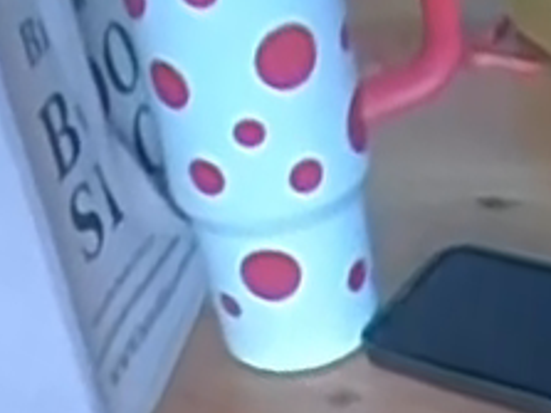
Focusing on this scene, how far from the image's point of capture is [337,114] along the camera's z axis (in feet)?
1.938

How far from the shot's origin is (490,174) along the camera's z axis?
2.503 feet

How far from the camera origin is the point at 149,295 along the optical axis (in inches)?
26.46

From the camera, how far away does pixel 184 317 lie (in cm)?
68.4

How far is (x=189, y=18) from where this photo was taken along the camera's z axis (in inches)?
22.10

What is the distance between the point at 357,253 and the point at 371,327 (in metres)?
0.037

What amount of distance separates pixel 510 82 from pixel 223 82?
0.336 m

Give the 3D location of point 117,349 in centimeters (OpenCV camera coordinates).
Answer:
(-6.7, 6.1, 64.9)

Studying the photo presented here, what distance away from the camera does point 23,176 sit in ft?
1.778

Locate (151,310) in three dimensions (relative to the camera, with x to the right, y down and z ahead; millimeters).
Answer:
(-54, 46, 672)

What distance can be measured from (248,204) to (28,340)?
0.325ft

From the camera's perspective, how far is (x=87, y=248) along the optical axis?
2.036 feet

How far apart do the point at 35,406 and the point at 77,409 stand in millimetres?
17

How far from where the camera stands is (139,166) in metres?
0.641

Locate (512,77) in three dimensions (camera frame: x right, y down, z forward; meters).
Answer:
(0.138, -0.075, 0.871)

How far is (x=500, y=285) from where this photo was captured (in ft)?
2.152

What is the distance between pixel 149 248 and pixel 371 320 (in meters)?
0.101
